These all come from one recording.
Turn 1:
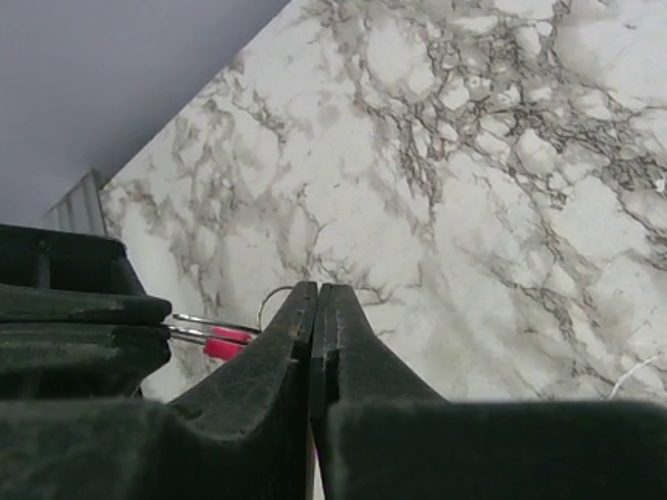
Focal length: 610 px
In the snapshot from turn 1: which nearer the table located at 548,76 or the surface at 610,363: The surface at 610,363
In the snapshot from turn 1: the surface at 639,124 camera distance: 14 inches
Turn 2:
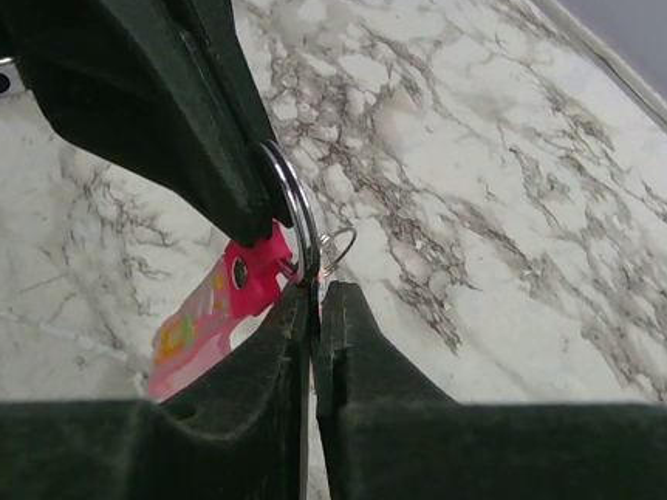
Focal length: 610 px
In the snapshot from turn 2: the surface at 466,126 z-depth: 22 inches
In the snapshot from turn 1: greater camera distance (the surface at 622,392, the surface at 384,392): The surface at 622,392
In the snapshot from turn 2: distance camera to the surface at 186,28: 5 inches
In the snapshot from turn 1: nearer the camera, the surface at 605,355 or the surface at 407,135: The surface at 605,355
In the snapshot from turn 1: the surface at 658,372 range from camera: 12 inches
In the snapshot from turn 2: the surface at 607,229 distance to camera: 20 inches
